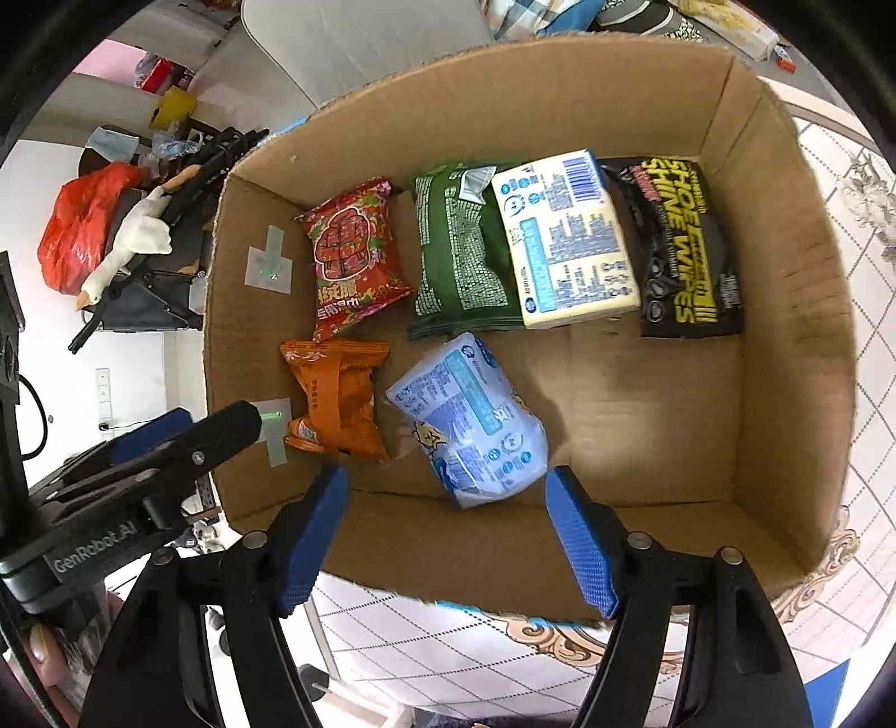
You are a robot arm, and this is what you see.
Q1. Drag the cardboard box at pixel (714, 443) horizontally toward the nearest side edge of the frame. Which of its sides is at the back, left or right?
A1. left

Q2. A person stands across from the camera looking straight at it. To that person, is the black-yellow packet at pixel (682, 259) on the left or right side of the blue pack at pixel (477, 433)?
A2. left

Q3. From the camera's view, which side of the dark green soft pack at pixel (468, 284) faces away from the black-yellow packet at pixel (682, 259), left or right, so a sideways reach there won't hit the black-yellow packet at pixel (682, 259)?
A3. left

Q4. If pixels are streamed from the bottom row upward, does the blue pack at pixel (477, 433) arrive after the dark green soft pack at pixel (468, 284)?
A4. no

